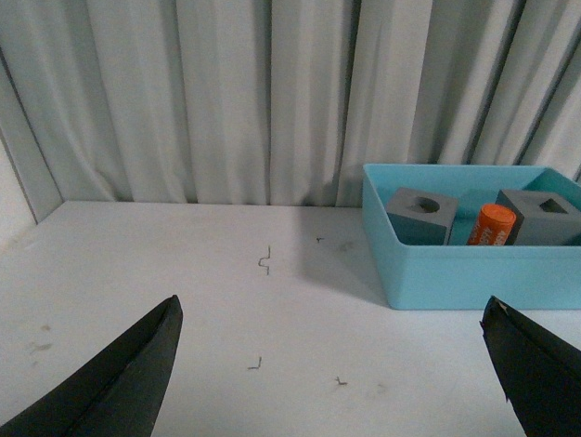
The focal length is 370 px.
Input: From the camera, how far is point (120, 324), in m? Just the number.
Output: 0.435
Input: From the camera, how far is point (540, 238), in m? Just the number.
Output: 0.514
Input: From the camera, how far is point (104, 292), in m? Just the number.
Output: 0.482
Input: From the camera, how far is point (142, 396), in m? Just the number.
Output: 0.079
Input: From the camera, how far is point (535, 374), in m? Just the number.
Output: 0.080
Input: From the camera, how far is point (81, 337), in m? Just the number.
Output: 0.416
